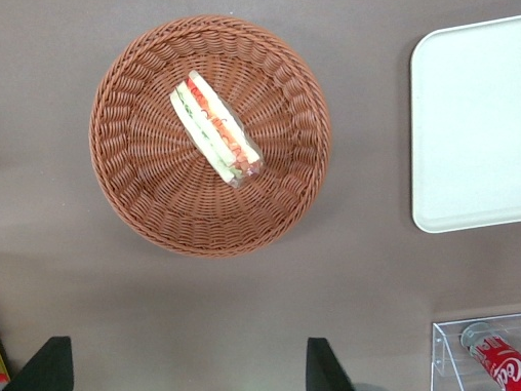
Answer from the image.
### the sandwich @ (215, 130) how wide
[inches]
2.2 inches

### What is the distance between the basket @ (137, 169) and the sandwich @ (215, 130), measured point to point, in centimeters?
15.5 centimeters

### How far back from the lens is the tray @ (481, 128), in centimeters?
51.9 centimeters

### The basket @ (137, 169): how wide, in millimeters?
292 millimeters

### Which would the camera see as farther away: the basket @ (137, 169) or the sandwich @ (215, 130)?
the basket

